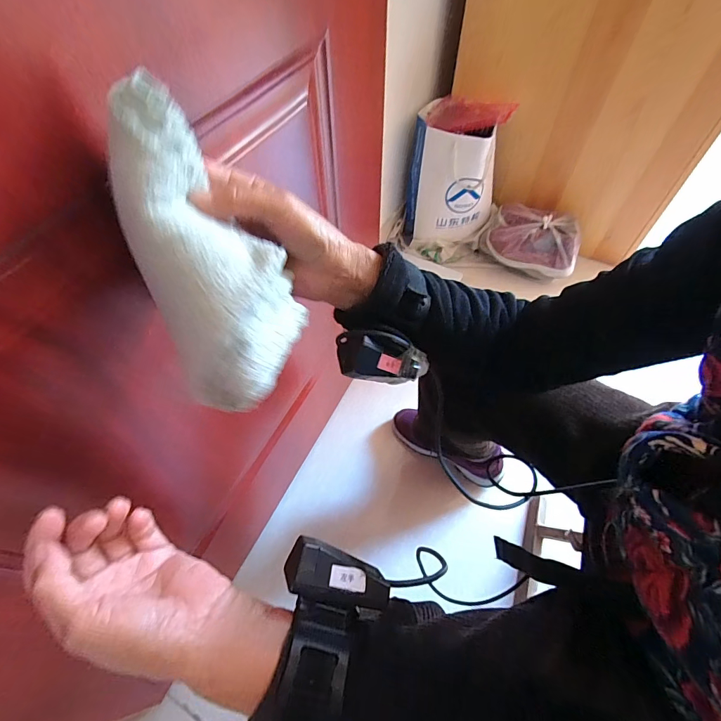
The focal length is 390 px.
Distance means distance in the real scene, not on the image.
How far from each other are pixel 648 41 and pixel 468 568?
1100mm

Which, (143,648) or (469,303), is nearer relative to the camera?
(143,648)

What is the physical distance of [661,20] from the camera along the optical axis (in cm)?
75.9

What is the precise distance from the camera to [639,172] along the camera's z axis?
1013 mm

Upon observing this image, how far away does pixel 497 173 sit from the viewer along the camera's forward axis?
3.629ft

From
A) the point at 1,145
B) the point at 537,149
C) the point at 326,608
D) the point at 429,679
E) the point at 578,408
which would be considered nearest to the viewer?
the point at 1,145

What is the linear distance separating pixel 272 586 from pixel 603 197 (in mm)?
1242

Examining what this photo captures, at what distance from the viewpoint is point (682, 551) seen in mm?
230

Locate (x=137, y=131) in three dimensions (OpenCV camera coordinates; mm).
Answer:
(-117, -120, 205)

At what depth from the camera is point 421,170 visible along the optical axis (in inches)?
40.88

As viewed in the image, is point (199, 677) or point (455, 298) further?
point (455, 298)

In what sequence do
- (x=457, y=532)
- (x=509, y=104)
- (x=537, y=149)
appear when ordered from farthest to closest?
(x=537, y=149)
(x=509, y=104)
(x=457, y=532)

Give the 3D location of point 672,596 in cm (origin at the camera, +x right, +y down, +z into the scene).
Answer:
(19.2, 14.5, 24.0)

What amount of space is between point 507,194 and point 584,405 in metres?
0.949

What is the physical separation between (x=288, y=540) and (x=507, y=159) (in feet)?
3.596

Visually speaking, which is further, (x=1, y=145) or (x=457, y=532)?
(x=457, y=532)

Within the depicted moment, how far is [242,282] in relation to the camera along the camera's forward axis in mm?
229

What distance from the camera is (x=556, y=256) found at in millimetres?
1079

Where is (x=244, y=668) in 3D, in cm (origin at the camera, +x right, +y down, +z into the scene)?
(-6.5, 17.4, 22.1)

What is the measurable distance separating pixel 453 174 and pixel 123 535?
41.68 inches

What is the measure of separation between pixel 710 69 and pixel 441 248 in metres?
0.668

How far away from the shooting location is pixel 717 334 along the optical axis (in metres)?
0.216

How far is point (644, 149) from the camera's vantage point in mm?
973
